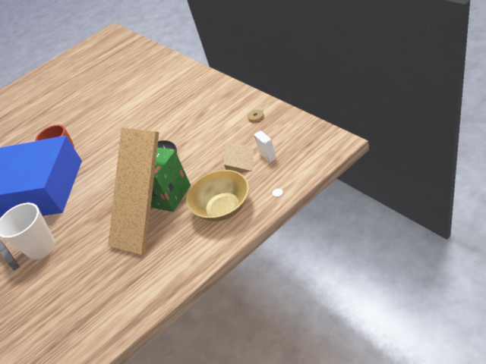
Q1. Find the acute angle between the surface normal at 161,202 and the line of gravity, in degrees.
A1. 90 deg.

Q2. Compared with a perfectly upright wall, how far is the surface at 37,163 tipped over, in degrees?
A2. 90 deg.

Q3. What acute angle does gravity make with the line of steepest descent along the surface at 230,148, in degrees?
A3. 60 deg.

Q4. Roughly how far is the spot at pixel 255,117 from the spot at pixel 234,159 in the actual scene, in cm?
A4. 15.2 cm.

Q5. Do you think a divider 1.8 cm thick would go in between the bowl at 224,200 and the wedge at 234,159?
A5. Yes.

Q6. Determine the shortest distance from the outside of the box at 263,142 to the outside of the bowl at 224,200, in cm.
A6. 8.1 cm.

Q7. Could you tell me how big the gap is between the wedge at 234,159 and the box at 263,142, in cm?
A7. 1.4 cm.

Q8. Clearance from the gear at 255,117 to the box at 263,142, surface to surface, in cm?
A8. 9.9 cm.

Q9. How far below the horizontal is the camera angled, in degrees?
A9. 44 deg.

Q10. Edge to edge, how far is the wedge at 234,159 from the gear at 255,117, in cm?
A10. 8.4 cm.

